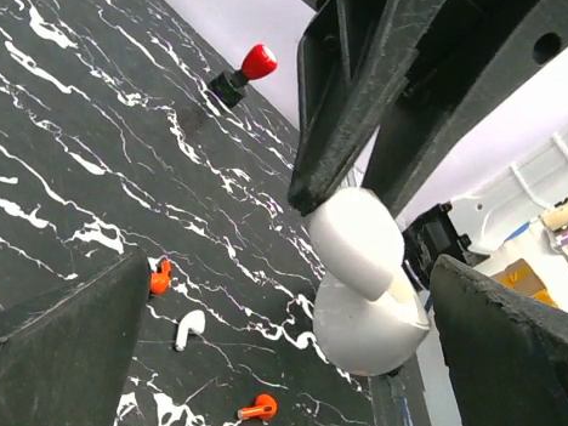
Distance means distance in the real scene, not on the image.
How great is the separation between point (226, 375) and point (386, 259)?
243 millimetres

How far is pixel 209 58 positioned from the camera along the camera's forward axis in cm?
60.6

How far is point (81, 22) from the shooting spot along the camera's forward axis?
42.4 cm

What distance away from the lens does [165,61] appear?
50.9 cm

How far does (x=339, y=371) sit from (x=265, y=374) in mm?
112

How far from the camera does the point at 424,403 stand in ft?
1.84

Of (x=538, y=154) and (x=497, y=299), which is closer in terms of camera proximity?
(x=497, y=299)

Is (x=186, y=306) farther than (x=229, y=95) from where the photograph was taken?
No

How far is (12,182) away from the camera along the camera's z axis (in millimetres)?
280

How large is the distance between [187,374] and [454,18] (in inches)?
10.08

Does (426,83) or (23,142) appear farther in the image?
(23,142)

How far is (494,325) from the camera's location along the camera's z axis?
9.8cm

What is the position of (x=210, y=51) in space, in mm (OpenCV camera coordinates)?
(-96, -212, 623)

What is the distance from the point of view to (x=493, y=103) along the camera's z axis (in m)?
0.14

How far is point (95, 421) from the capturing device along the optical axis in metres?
0.12

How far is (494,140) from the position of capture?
791mm

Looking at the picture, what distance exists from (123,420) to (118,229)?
0.409 ft

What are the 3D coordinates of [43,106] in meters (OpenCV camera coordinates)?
(-0.168, -0.075, 0.332)

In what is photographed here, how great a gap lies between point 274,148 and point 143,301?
47.9cm

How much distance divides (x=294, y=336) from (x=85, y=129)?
24.4cm

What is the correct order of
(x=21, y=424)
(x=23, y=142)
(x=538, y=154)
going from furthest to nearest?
(x=538, y=154), (x=23, y=142), (x=21, y=424)

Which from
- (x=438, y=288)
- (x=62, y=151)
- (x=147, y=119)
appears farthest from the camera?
(x=147, y=119)

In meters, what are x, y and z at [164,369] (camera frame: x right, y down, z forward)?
(-0.073, 0.096, 0.294)
